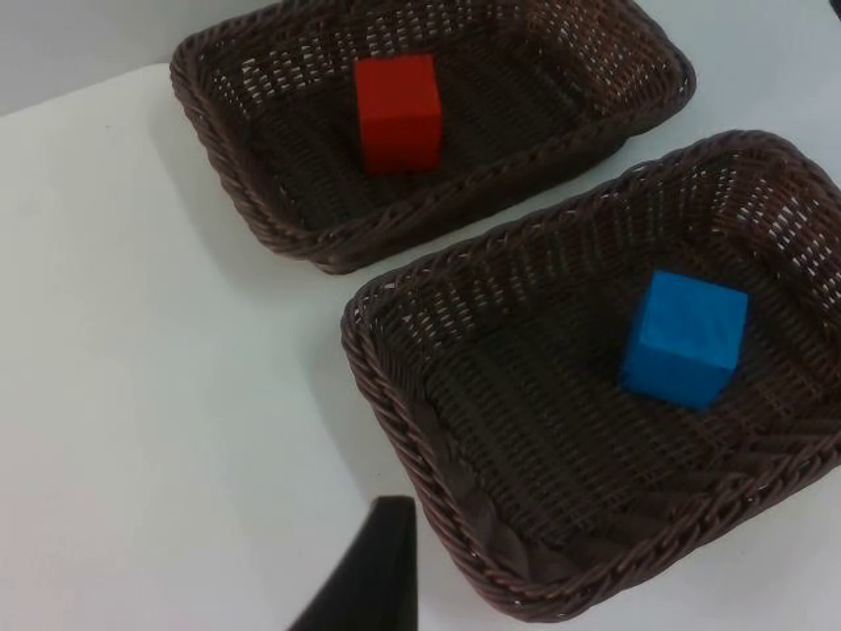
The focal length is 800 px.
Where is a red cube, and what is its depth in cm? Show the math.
Location: (398, 111)
Edges: (395, 57), (404, 168)
Span in the image = √((404 - 395)² + (168 - 57)²) = 111 px
Physical span ≈ 6.7 cm
Depth = focal length · physical span / span in the image = 800 · 6.7 / 111 = 48.3 cm
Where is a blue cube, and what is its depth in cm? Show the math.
Location: (683, 339)
Edges: (669, 401), (703, 280)
Span in the image = √((703 - 669)² + (401 - 280)²) = 126 px
Physical span ≈ 6.8 cm
Depth = focal length · physical span / span in the image = 800 · 6.8 / 126 = 43.2 cm
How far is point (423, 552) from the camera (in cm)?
42.1
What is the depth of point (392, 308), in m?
0.432
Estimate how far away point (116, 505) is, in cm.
43.1
